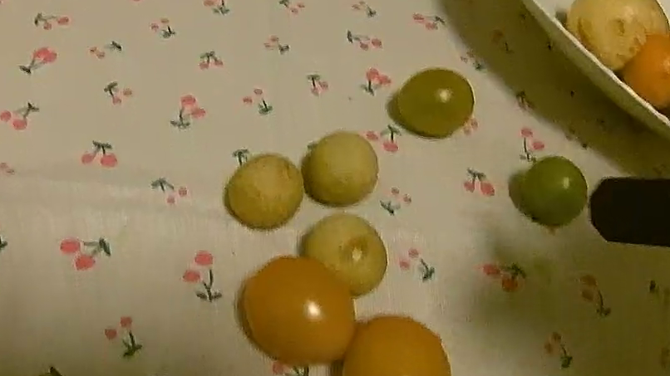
How wide should I open the fingers to get around the dull green fruit? No need to be exact. Use a full sentence.
Answer:
The real width of the dull green fruit is roughly 30 mm.
How far off is the cherry-print cloth from whoever took this picture? No need to be exact. Use a full sentence.
Answer:
The camera is separated from the cherry-print cloth by 231 mm.
